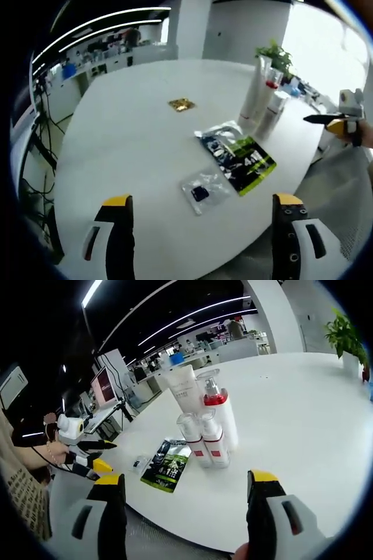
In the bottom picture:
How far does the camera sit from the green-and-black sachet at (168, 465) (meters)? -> Around 0.275 m.
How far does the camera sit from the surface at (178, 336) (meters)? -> Around 4.533 m.
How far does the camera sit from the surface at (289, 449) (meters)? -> Around 0.168 m.
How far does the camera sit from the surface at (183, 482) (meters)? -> Around 0.225 m.
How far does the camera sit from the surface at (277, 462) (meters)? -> Around 0.166 m.
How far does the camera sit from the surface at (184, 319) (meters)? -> Around 3.592 m.
